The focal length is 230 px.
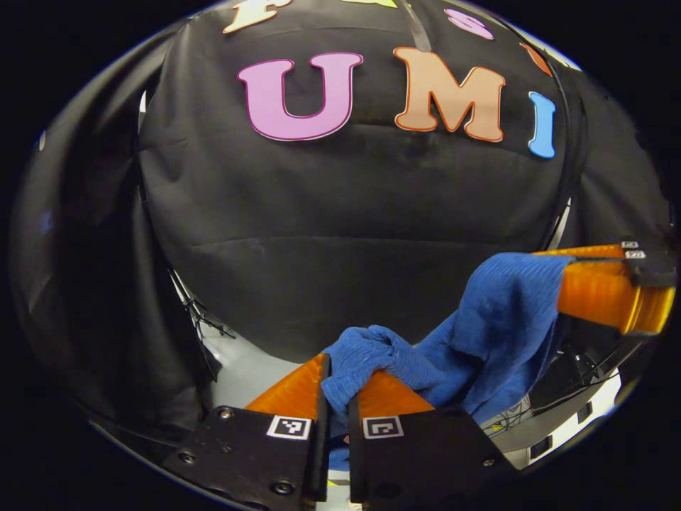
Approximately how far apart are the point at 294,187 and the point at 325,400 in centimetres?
52.1

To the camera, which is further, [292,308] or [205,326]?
[205,326]

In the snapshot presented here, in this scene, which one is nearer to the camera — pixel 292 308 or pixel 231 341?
pixel 292 308

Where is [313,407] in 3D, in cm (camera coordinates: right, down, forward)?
(-1.2, 7.6, 7.8)

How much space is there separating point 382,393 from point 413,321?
0.769m

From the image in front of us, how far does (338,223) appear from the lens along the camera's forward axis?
0.571 meters

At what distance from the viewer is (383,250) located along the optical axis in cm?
61.5

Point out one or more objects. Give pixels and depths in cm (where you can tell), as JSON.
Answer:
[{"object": "blue cloth", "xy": [483, 333]}, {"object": "black booth wall", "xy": [348, 213], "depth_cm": 55.7}]

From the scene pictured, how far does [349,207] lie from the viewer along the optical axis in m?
0.549

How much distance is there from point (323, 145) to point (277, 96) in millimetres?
189

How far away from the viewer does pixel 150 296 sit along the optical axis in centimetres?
50.5

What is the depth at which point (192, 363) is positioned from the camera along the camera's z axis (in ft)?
2.174

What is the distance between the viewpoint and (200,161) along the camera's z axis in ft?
1.522

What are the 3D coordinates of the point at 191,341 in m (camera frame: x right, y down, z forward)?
(-0.587, 0.377, 0.690)

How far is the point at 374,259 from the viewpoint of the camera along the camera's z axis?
0.631 metres

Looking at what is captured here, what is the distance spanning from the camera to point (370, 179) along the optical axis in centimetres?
51.1

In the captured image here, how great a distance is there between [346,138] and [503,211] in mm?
515

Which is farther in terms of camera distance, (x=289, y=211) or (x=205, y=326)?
(x=205, y=326)
